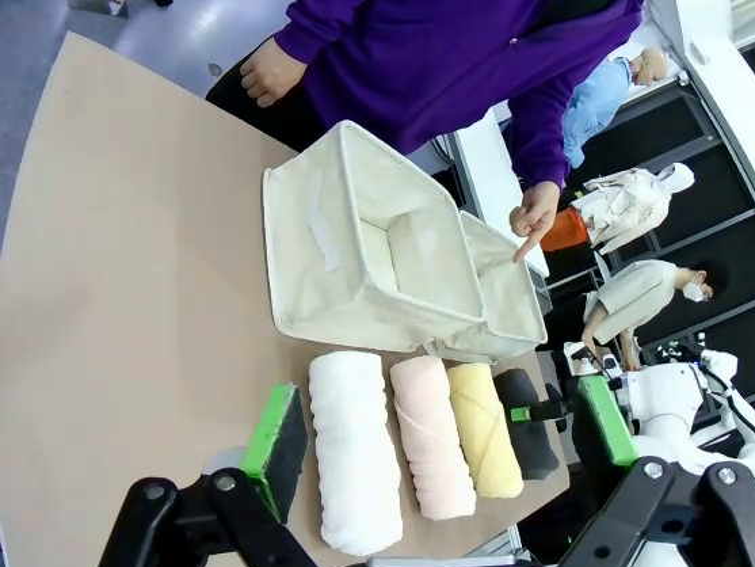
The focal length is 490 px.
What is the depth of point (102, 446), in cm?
28.9
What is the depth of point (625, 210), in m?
2.981
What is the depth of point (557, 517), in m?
1.907
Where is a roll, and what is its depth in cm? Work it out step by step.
Pixel: (420, 381)
Opposite edges: (402, 446), (458, 432)
Apparent size = sqrt((458 - 402)^2 + (446 - 432)^2) = 58 px
Real size: about 7.4 cm
Depth = focal length * real size / apparent size = 490 * 7.4 / 58 = 62.5 cm
